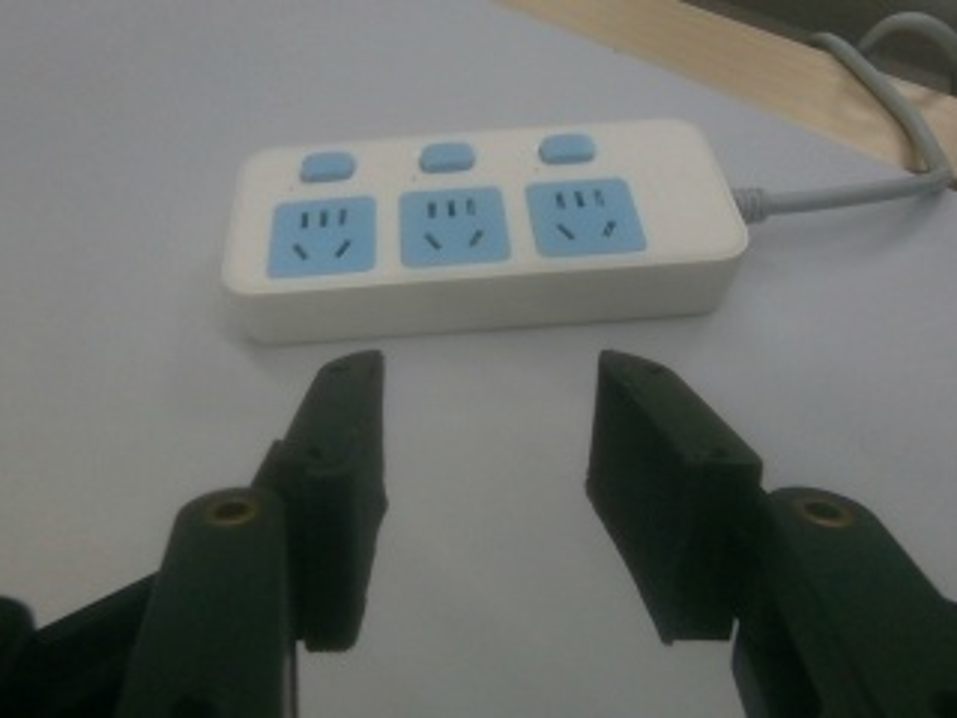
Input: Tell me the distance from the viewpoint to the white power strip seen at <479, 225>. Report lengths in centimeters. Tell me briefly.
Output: The white power strip seen at <479, 225> lies at roughly 20.9 cm from the camera.
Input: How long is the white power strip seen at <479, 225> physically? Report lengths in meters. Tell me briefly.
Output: The actual length of the white power strip seen at <479, 225> is close to 0.164 m.
